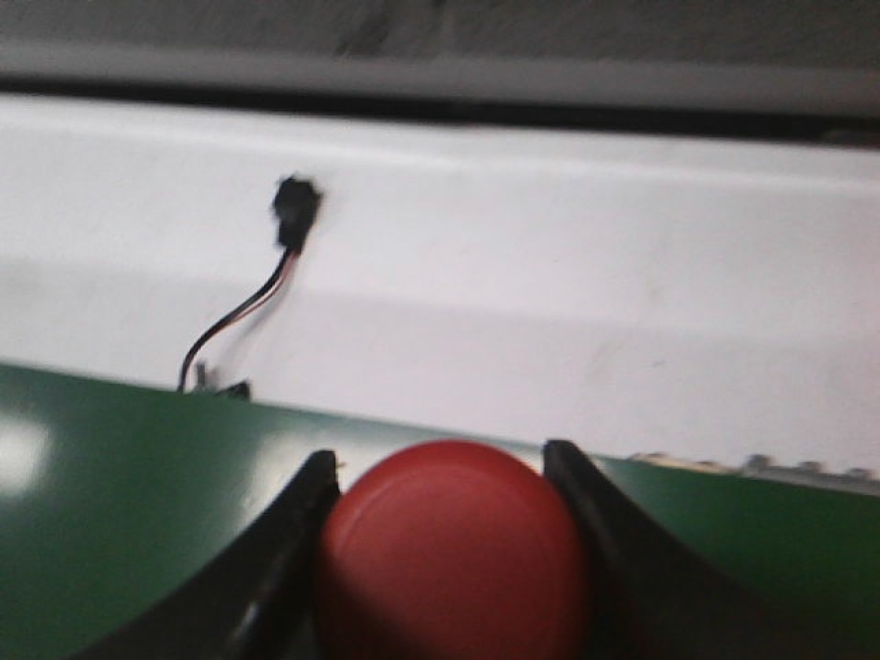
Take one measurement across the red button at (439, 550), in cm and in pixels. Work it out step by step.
True span ≈ 3.3 cm
Edges: (321, 550), (583, 550)
Apparent span = 583 − 321 = 262 px
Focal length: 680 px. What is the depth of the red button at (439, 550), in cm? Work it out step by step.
Depth = focal length × true span / apparent span = 680 × 3.3 / 262 = 8.6 cm
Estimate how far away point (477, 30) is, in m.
0.293
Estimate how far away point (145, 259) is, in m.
0.380
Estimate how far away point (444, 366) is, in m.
0.315
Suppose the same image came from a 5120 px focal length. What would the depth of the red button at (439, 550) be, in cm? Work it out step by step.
Depth = focal length × true span / apparent span = 5120 × 3.3 / 262 = 64.5 cm
